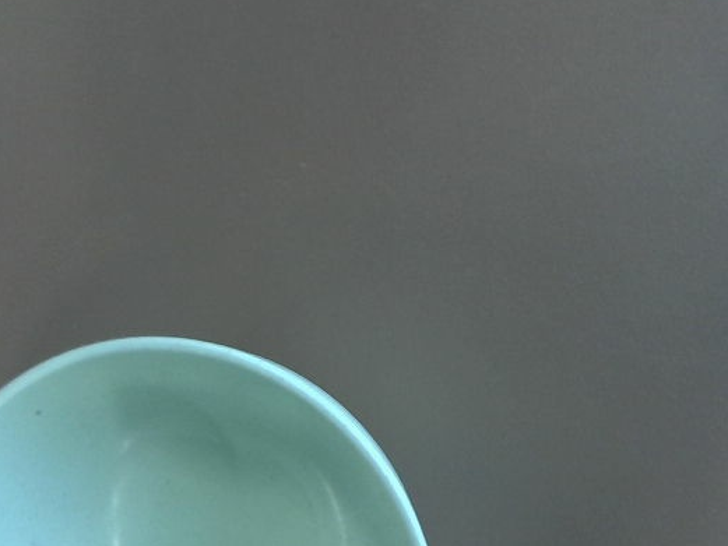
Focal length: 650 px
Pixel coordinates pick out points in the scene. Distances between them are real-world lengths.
distance from the spot at pixel (538, 108) to the spot at pixel (521, 282) - 5.2 cm
distance from the spot at pixel (248, 221) to the spot at pixel (34, 183) - 8.1 cm
distance from the spot at pixel (671, 95) to the spot at pixel (159, 437) - 17.6 cm
